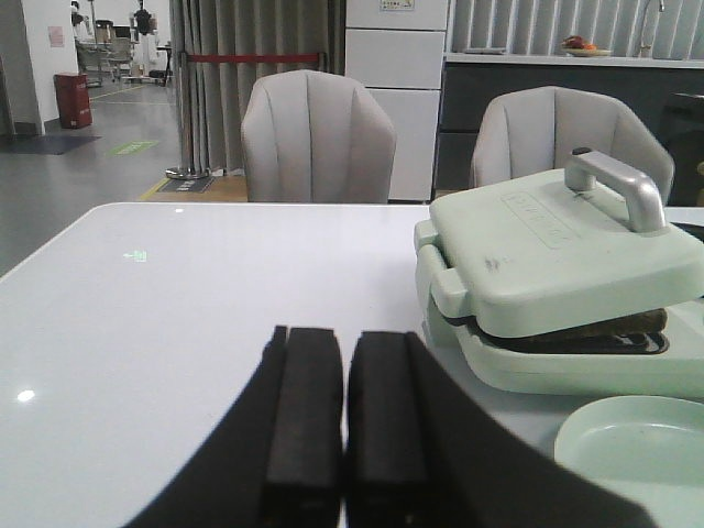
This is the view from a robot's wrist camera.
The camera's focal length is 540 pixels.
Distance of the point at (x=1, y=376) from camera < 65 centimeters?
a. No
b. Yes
b. Yes
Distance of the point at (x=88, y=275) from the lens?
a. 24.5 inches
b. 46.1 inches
a. 24.5 inches
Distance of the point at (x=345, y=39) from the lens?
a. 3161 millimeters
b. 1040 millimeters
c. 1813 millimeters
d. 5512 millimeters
a. 3161 millimeters
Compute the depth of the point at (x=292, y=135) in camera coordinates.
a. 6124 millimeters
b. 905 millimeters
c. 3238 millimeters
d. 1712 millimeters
d. 1712 millimeters
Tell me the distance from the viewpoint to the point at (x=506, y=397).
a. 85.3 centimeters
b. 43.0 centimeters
b. 43.0 centimeters
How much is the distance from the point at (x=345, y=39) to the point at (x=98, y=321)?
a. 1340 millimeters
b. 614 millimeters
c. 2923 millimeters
c. 2923 millimeters
